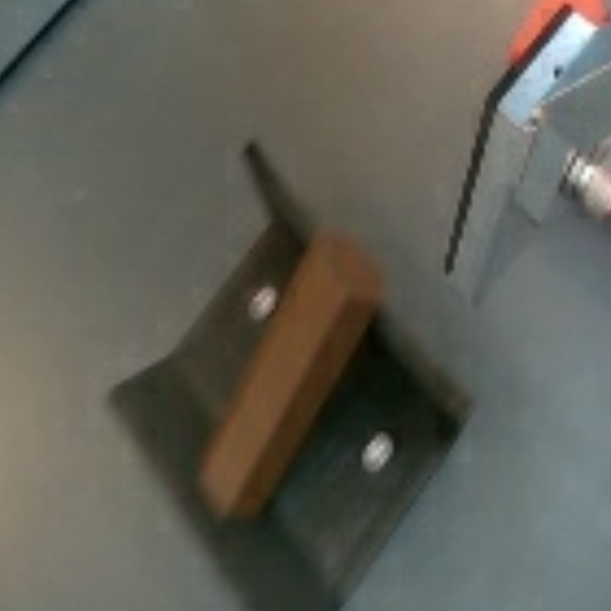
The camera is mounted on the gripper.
am i right that the surface at (194, 168) is further from camera than the surface at (189, 438)
yes
does the camera sit more than 50 cm from the surface at (538, 508)
no
Which is farther away in this picture, the surface at (41, 115) or the surface at (216, 477)?
The surface at (41, 115), I'd say.
Taking depth into account, what's the distance between the surface at (194, 168) and the surface at (312, 473)?
Just about 13.7 cm.
depth from camera for the surface at (312, 473)
About 32.0 cm from the camera.
Along the viewing direction, how far away is the surface at (460, 137)?
The surface at (460, 137) sits about 34.9 cm away.
how far between the surface at (189, 438) and the surface at (41, 115)
Somewhere around 17.5 cm.
